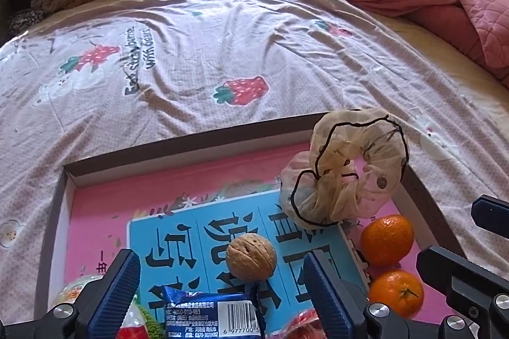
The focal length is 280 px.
<question>Which side of the photo, bottom or top, should a crop start from so that the dark blue snack pack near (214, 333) disappears before the small brown nut near (250, 254)?</question>
<answer>bottom</answer>
<question>With pixel rows counted downward from the top edge, which has the larger row number, the dark blue snack pack or the small brown nut near (250, 254)?</question>
<answer>the dark blue snack pack</answer>
